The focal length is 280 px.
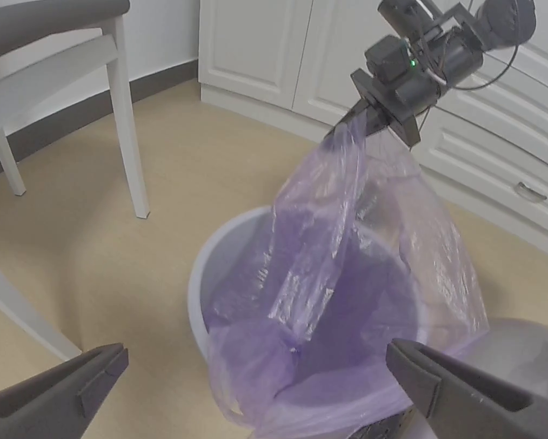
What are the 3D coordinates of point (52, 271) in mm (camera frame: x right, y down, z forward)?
(-430, 106, 443)

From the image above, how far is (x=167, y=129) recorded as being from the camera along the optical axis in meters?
0.866

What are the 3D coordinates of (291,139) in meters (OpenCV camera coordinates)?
(0.062, -0.270, 0.932)

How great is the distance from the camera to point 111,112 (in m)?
0.899

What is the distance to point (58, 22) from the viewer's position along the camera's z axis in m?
0.181

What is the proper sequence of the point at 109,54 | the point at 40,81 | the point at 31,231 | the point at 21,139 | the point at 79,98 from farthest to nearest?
1. the point at 79,98
2. the point at 21,139
3. the point at 31,231
4. the point at 109,54
5. the point at 40,81

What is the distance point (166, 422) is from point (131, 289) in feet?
0.772

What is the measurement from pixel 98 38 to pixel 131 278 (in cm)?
40.4

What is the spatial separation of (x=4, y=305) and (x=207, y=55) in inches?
38.53

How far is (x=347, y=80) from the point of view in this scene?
758mm

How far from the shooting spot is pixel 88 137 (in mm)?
771

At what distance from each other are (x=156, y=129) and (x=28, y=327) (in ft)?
2.495

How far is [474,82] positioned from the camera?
59.0 centimetres

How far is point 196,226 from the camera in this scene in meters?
0.595

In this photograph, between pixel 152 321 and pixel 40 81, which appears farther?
pixel 152 321

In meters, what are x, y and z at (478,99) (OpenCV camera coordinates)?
(0.546, -0.308, 0.613)

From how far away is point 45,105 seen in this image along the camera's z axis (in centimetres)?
65.1

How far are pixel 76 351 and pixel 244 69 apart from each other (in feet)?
3.019

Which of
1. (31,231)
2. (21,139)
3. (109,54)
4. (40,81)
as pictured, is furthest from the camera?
(21,139)

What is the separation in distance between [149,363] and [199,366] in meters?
0.078

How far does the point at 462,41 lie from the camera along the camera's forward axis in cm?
23.6

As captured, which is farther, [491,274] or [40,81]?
[491,274]
